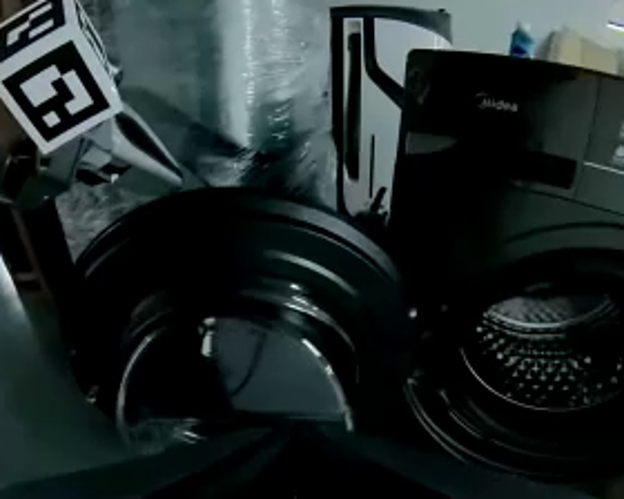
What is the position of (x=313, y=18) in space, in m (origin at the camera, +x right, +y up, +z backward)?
(0.006, 0.497, -0.648)

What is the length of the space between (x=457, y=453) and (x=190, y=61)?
2.741ft

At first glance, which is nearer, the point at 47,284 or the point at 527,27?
the point at 527,27

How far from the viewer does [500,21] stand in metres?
1.272

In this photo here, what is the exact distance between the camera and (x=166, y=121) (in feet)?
1.788

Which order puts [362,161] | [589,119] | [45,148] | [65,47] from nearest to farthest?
1. [65,47]
2. [45,148]
3. [589,119]
4. [362,161]

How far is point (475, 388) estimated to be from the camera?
53.2cm

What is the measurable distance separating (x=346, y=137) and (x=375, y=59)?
12.10 inches

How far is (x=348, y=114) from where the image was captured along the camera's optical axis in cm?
122.9

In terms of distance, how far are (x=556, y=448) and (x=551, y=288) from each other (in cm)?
33.9

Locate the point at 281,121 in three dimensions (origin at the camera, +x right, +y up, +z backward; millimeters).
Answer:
(-56, 246, -623)

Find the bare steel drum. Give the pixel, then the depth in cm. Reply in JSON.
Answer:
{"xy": [556, 346], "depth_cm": 76.2}

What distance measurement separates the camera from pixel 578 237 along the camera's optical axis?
32.8 cm

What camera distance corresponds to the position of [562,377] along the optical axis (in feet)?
2.196

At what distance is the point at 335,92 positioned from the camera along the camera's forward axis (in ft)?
3.999

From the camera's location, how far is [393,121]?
1.201 meters

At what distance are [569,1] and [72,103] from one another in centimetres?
190.1

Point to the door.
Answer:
[232, 321]

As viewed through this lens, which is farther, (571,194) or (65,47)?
(571,194)
